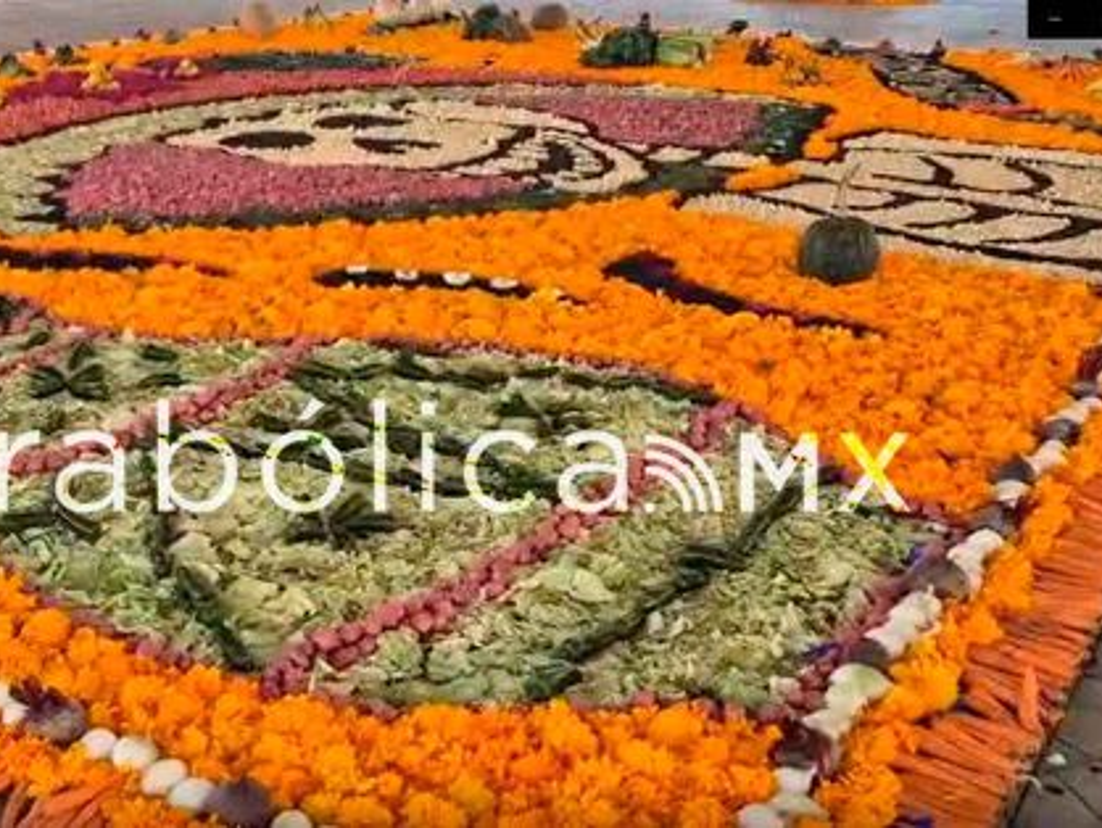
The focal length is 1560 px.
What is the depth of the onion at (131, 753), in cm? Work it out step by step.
Edges: (110, 753), (158, 753)
Actual size ≈ 14.0 cm
Size in the image = 158 - 110 = 48 px
Depth = focal length × actual size / size in the image = 1560 × 14.0 / 48 = 455.0 cm
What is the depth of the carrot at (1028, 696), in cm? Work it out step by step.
Edges: (1030, 669), (1030, 730)
Actual size ≈ 19.2 cm
Size in the image = 730 - 669 = 61 px
Depth = focal length × actual size / size in the image = 1560 × 19.2 / 61 = 491.0 cm
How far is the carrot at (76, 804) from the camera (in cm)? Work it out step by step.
Edges: (42, 808), (99, 804)
Actual size ≈ 16.4 cm
Size in the image = √((99 - 42)² + (808 - 804)²) = 57 px
Depth = focal length × actual size / size in the image = 1560 × 16.4 / 57 = 448.8 cm
